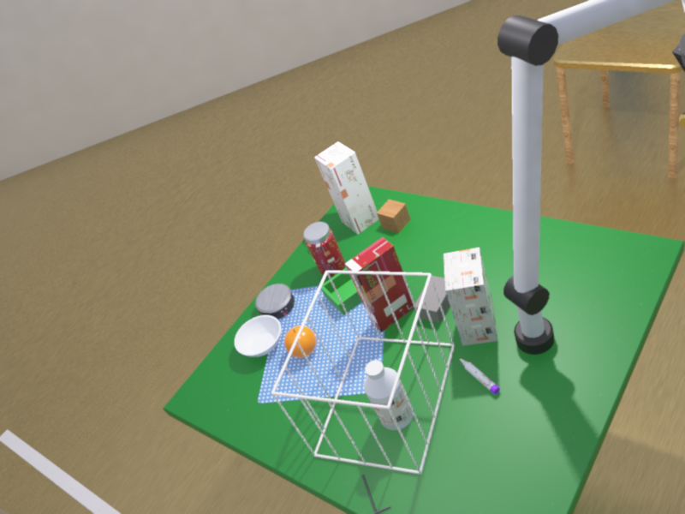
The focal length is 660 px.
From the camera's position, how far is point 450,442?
111.3 centimetres

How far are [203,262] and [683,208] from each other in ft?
6.245

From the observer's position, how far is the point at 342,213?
1.573 metres

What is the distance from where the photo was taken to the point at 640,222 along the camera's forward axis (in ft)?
7.430

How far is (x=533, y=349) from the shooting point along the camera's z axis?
3.829 feet

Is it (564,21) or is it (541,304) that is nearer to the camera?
(564,21)

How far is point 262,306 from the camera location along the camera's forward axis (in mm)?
1448

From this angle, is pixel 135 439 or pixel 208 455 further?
pixel 135 439

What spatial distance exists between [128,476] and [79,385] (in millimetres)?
554

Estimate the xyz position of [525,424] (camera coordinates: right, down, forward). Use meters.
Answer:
(0.304, 0.279, 1.094)

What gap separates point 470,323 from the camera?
1.198 metres

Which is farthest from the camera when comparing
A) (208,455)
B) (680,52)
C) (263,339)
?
(208,455)

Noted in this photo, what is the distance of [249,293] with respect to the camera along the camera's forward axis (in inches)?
104.32

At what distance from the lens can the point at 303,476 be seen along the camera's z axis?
115.6 cm

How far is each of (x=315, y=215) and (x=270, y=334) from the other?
1495mm

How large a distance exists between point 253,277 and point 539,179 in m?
1.879

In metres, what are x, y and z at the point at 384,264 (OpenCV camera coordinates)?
(0.080, 0.014, 1.246)
